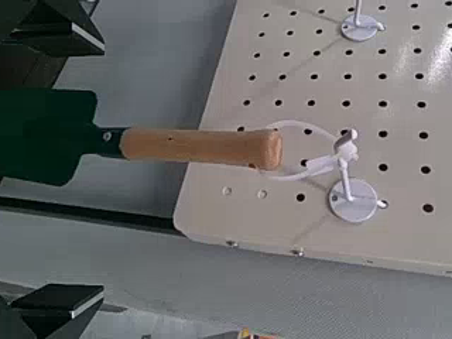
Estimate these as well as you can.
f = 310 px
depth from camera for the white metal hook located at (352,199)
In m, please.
0.214 metres.
